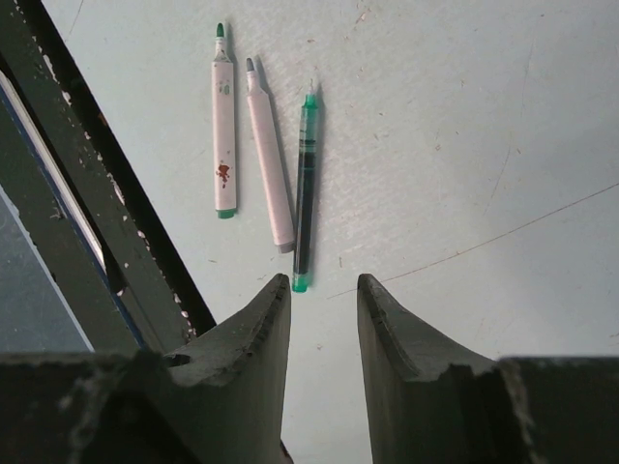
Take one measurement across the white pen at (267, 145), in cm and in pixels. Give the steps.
Physical span ≈ 11.2 cm
Opposite edges: (251, 59), (287, 252)
Span in the image = √((287 − 251)² + (252 − 59)²) = 196 px
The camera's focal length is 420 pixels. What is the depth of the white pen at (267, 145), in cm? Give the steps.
Distance = focal length × physical span / span in the image = 420 × 11.2 / 196 = 24.0 cm
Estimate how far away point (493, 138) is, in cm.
19.7
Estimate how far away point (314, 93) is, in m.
0.226
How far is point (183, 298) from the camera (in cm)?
31.0
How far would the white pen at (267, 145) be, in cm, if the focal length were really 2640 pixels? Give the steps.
Distance = focal length × physical span / span in the image = 2640 × 11.2 / 196 = 150.9 cm
